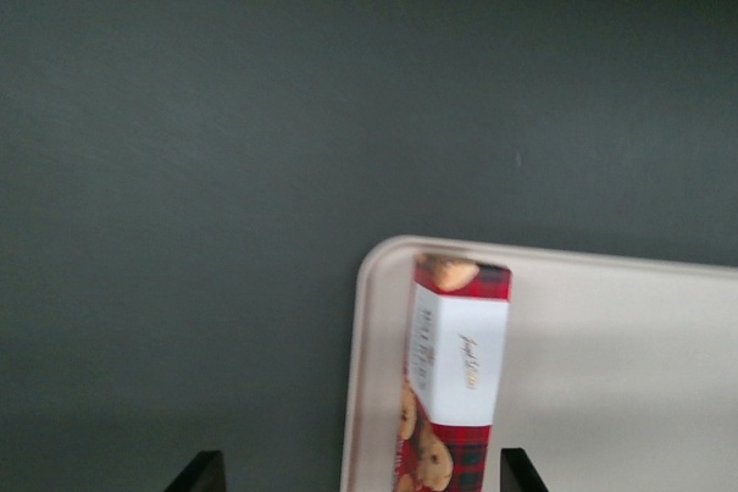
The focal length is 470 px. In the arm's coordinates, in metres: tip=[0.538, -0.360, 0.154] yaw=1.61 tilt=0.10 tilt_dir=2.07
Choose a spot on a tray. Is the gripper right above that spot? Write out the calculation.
Tray: pixel (641, 375)
Spot straight below the gripper: (354, 354)
Offset right in the image ≈ 0.216 m
Offset up in the image ≈ -0.032 m
Image right, in the arm's axes = (cos(yaw), sin(yaw)) = (cos(1.61), sin(1.61)) = (-0.039, 0.999)
Image up, in the arm's axes = (-sin(yaw), cos(yaw)) = (-0.999, -0.039)
Move = offset right × image right + offset up × image up = 0.216 × (-0.039, 0.999) + (-0.032) × (-0.999, -0.039) = (0.024, 0.217) m
New position = tip + move = (0.538, -0.360) + (0.024, 0.217) = (0.562, -0.143) m
Length of the move = √(0.024² + 0.217²) = 0.218 m
Lined up (within 0.02 m)? 0.218 ≥ 0.02, so no
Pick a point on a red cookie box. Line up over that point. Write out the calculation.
Red cookie box: pixel (459, 293)
Spot straight below the gripper: (354, 354)
Offset right in the image ≈ 0.052 m
Offset up in the image ≈ 0.046 m
Image right, in the arm's axes = (cos(yaw), sin(yaw)) = (cos(1.61), sin(1.61)) = (-0.039, 0.999)
Image up, in the arm's axes = (-sin(yaw), cos(yaw)) = (-0.999, -0.039)
Move = offset right × image right + offset up × image up = 0.052 × (-0.039, 0.999) + 0.046 × (-0.999, -0.039) = (-0.048, 0.050) m
New position = tip + move = (0.538, -0.360) + (-0.048, 0.050) = (0.490, -0.310) m
Length of the move = √((-0.048)² + 0.050²) = 0.069 m
Lined up before moving (within 0.02 m)? 0.069 ≥ 0.02, so no
